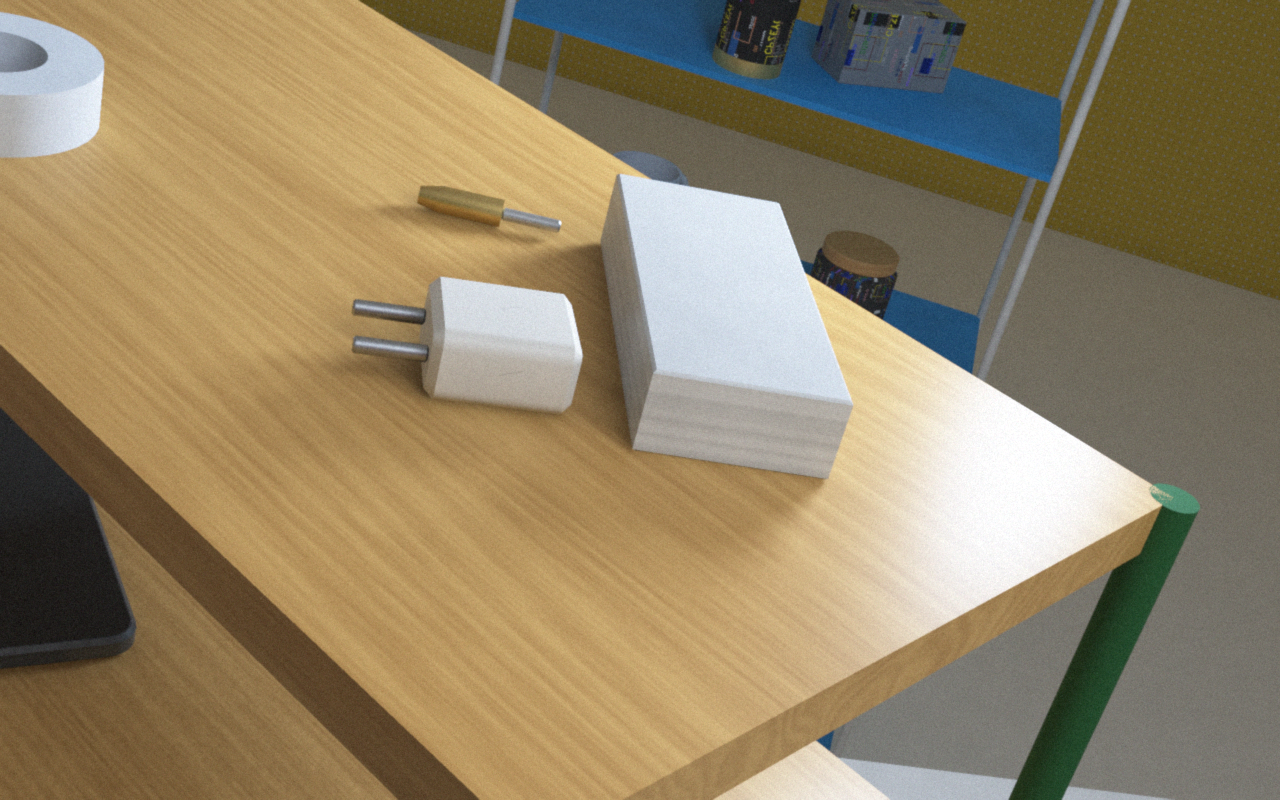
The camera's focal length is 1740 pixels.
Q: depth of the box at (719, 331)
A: 44.9 cm
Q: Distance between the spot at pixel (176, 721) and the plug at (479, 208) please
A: 18.1 cm
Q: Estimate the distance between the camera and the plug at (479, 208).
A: 52.2 cm
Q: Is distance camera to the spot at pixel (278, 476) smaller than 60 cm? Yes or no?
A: yes
